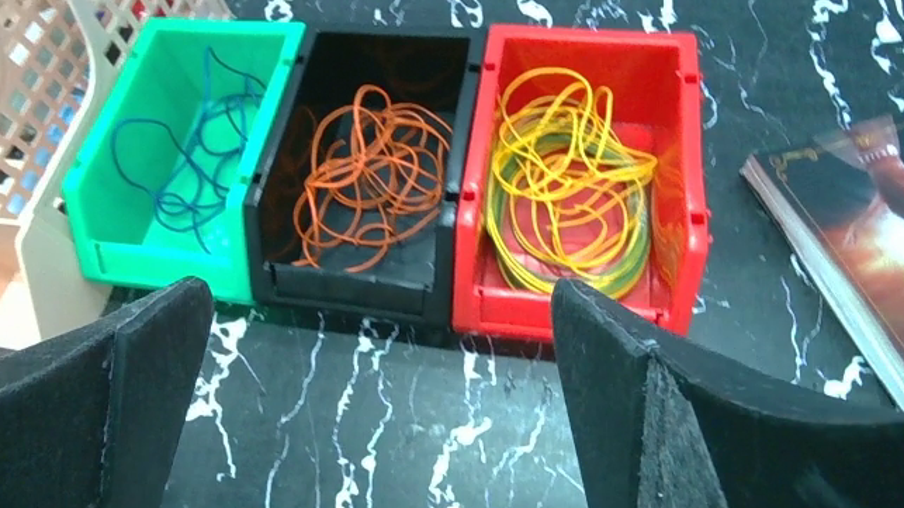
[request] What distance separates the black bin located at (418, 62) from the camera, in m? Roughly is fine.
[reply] 0.40 metres
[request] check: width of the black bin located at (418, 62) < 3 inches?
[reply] no
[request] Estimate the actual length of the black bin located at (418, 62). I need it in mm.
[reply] 179 millimetres
